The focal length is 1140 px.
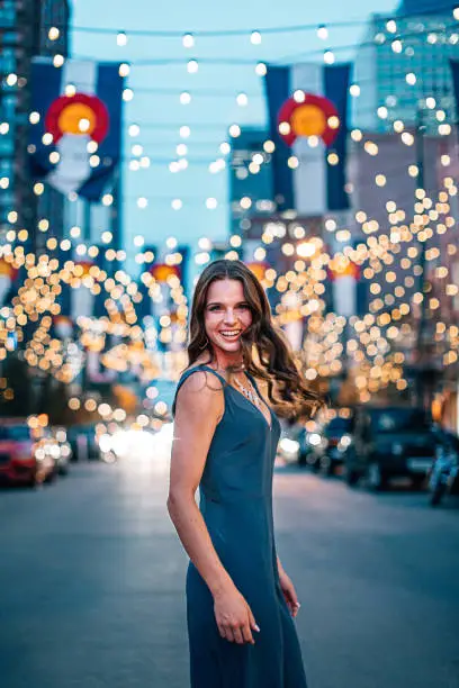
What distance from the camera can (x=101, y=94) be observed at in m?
16.9

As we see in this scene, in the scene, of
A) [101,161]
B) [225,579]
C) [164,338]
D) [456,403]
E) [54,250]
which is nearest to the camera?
[225,579]

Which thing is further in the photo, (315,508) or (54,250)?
(54,250)

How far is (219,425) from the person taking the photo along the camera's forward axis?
3.53 metres

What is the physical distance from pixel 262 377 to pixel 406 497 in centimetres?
2122

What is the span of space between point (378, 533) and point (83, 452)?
36.0 m

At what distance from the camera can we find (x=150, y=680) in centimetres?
682

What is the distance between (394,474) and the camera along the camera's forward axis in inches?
1038

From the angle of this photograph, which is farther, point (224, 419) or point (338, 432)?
point (338, 432)

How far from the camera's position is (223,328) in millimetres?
3775

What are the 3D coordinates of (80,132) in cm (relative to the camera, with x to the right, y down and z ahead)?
(-224, -319, 1720)

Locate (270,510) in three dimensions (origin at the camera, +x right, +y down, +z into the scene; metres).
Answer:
(0.13, 0.52, 3.59)

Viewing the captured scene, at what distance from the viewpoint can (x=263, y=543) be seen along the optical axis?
3523mm

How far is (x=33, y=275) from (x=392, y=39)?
61.8 ft

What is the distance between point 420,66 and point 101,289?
18357mm

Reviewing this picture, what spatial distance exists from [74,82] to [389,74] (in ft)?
22.1

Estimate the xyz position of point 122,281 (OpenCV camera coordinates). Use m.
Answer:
(-3.36, -1.95, 35.78)

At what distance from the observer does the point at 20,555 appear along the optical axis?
13359mm

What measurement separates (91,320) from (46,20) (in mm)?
29952

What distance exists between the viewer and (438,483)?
69.8 feet

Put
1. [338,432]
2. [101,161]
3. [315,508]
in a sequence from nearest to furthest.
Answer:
[101,161], [315,508], [338,432]

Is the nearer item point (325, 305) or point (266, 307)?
point (266, 307)

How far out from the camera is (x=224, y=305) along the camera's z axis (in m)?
3.79
